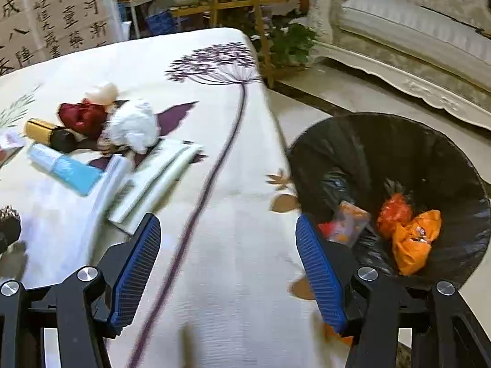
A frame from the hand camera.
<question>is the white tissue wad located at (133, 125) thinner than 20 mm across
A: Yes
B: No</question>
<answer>B</answer>
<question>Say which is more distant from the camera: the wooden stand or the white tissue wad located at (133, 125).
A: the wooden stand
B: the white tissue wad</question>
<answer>A</answer>
